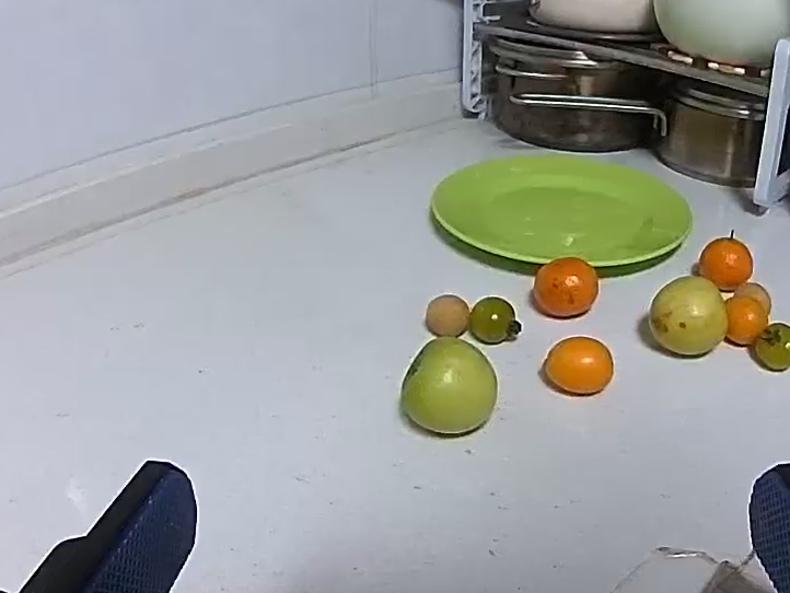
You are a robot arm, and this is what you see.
Q: Does the large green fruit at 453,384 surpass 2 centimetres in width?
[1] Yes
[2] No
A: 1
Q: I'm trying to tell which is farther from the camera, the yellow-green fruit at 689,320 or the green plate at 520,207.
[1] the green plate
[2] the yellow-green fruit
A: 1
